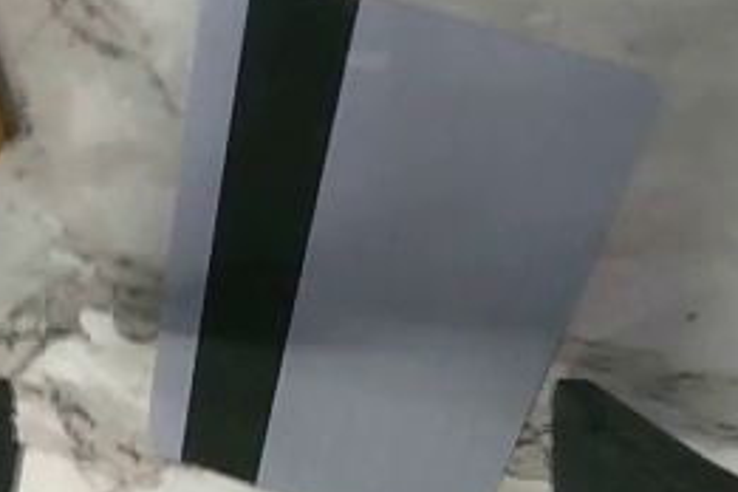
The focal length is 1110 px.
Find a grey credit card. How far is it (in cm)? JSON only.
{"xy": [402, 258], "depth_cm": 14.6}
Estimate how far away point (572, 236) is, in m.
0.137
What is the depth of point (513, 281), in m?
0.144
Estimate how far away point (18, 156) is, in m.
0.153
